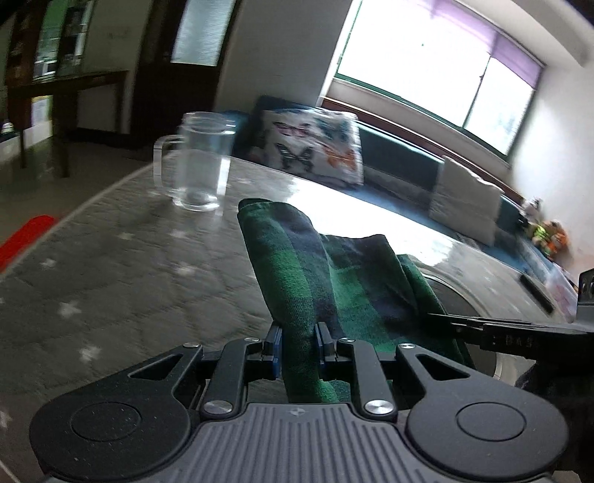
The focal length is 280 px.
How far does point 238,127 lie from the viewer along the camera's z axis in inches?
61.48

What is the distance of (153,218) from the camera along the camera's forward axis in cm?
36.7

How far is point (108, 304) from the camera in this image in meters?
0.238

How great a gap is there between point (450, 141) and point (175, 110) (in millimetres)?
2612

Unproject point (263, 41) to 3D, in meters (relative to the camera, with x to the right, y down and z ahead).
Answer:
(-0.263, -1.597, 1.522)

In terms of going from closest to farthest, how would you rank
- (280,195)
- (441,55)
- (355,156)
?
1. (280,195)
2. (355,156)
3. (441,55)

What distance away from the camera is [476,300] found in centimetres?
45.6

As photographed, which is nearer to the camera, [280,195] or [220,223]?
[220,223]

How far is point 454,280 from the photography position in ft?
1.591

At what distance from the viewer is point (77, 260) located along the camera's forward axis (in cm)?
26.1

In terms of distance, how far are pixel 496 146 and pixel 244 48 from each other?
2637 mm

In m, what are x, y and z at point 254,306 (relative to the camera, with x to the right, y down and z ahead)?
(-0.051, 0.049, 0.302)

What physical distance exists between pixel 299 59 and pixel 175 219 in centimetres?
184.2

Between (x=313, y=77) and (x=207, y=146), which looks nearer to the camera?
(x=207, y=146)

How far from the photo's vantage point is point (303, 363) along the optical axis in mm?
141

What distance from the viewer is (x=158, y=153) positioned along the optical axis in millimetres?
336

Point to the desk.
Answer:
(130, 260)

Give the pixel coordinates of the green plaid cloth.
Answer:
[334,294]

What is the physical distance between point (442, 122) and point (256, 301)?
106.80 inches
